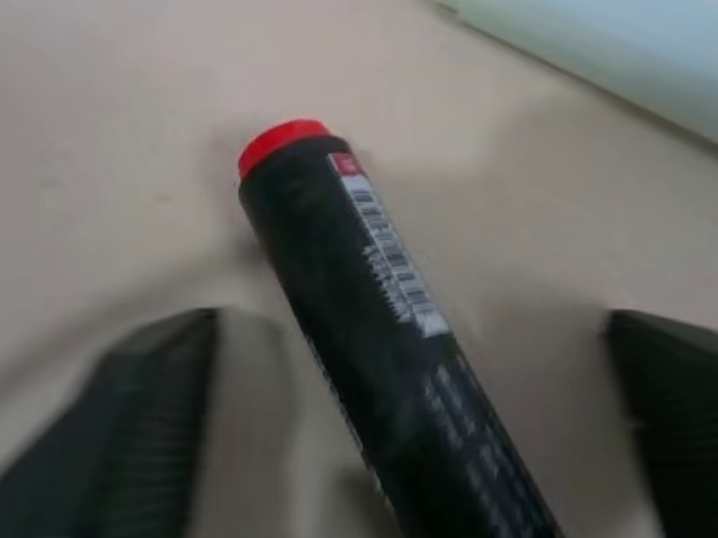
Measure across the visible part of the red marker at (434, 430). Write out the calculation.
Real size ≈ 1.7 cm
Opposite edges: (369, 466), (488, 401)
Size in pixels = √((488 − 369)² + (466 − 401)²) = 136 px
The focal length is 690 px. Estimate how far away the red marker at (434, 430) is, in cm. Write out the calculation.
Distance from the camera = focal length × real size ÷ size in pixels = 690 × 1.7 ÷ 136 = 8.6 cm
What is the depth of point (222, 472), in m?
0.10
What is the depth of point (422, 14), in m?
0.13
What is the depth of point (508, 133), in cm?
11.7
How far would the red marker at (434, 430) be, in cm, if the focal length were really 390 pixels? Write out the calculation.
Distance from the camera = focal length × real size ÷ size in pixels = 390 × 1.7 ÷ 136 = 4.9 cm
